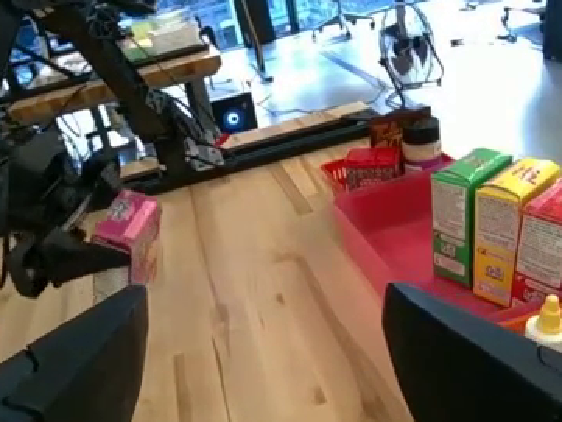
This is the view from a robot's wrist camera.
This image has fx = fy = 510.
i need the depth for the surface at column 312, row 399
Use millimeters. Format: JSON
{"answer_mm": 448}

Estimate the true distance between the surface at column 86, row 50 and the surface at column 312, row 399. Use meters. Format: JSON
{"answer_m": 0.523}

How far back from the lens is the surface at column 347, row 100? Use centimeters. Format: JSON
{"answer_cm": 334.4}

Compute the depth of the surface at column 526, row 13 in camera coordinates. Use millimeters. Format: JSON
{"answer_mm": 4385}

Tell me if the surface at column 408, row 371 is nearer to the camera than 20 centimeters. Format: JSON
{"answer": true}

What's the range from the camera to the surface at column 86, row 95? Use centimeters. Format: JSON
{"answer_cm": 172.5}

